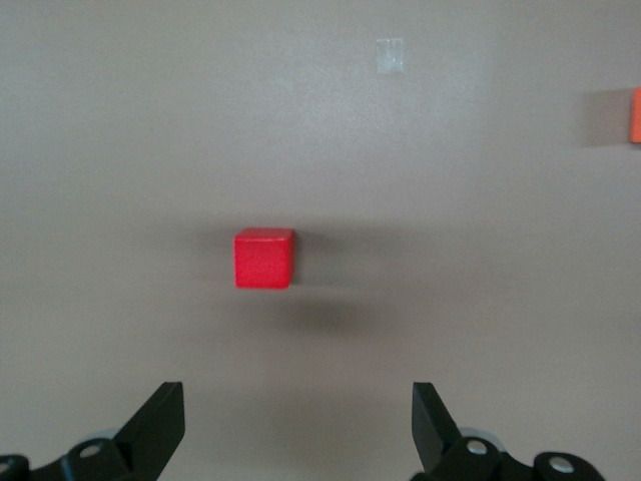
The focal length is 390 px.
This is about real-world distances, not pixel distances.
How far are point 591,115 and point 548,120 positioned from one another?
40mm

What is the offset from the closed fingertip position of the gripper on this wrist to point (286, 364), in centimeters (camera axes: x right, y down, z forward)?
(-2.9, 6.7, 25.5)

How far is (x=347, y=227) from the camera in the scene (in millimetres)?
388

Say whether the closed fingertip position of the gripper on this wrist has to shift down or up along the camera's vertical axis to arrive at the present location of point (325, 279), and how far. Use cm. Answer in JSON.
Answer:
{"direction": "up", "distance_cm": 2.7}

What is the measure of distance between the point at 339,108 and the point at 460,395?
0.328 meters

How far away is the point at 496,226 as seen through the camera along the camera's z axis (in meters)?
0.385

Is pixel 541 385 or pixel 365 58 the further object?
pixel 541 385

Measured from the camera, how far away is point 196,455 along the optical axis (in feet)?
1.461

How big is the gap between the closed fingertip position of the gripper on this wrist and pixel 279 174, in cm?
25.3

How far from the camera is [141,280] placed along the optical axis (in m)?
0.403

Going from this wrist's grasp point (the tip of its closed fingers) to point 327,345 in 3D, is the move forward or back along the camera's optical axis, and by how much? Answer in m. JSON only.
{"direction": "forward", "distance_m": 0.250}

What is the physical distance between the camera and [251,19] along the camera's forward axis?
0.350m

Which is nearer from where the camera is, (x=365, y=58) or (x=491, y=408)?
(x=365, y=58)

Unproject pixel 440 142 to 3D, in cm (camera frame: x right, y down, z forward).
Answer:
(11.1, -9.7, 36.9)

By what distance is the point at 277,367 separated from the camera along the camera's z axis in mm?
421

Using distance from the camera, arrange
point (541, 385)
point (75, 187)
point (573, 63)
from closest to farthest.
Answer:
point (573, 63) < point (75, 187) < point (541, 385)

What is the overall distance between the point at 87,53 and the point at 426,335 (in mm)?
431

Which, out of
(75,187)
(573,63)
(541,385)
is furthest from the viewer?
(541,385)

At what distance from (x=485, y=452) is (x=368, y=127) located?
31.4 centimetres

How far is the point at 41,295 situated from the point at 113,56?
0.256 m

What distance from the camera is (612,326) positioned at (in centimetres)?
40.4

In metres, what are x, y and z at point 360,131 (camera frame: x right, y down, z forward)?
(0.035, -0.107, 0.369)

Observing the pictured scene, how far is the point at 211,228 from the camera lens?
391 mm

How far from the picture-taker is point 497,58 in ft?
1.158

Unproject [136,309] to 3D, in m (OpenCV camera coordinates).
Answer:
(-0.198, 0.068, 0.410)

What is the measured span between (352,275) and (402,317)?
70mm

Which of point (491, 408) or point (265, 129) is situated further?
point (491, 408)
